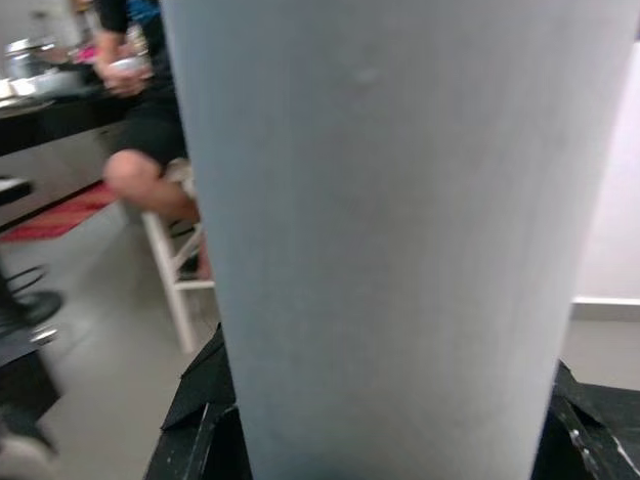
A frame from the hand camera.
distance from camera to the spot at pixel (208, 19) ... 4 cm
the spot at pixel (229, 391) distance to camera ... 7 cm
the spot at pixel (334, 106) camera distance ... 4 cm
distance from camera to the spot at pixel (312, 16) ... 4 cm
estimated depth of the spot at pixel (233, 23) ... 4 cm
